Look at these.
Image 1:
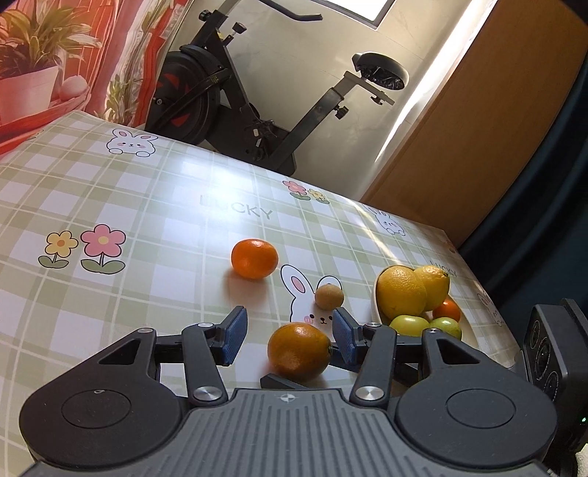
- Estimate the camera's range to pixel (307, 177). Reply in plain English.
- Roughly 54.1 inches.
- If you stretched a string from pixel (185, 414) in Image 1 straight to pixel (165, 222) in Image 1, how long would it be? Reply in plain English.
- They're about 8.3 inches apart.
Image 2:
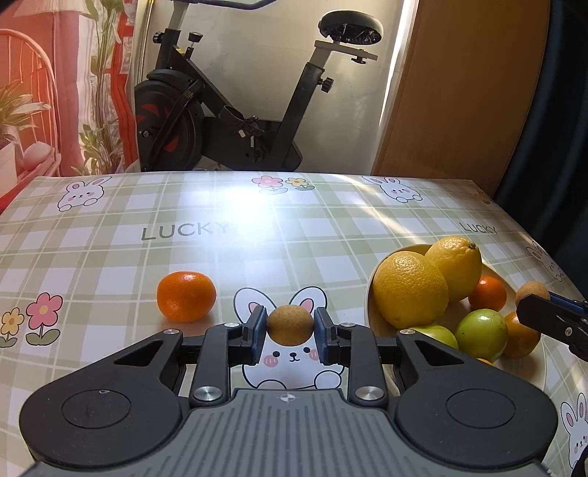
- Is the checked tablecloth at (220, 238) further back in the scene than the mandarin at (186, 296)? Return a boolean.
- True
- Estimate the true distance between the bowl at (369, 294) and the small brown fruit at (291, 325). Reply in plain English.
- 3.1 inches
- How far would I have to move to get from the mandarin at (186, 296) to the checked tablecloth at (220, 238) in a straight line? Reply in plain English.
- Estimated: 3.7 inches.
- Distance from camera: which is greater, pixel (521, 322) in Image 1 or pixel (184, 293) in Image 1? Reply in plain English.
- Pixel (521, 322) in Image 1, by depth.
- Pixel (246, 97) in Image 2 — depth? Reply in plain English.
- About 42.9 inches.
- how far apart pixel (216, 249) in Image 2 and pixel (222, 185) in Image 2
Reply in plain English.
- It's about 4.6 inches.
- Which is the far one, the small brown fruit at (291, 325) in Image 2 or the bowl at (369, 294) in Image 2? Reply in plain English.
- The farther one is the bowl.
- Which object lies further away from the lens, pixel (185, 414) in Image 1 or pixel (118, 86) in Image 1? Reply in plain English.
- Pixel (118, 86) in Image 1 is the farther one.
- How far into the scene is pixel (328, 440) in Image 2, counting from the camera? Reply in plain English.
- Roughly 1.8 inches from the viewpoint.
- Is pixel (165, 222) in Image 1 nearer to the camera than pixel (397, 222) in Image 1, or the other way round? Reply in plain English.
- Pixel (165, 222) in Image 1 is in front.
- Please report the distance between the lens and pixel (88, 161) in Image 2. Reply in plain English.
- I'd say 22.8 inches.
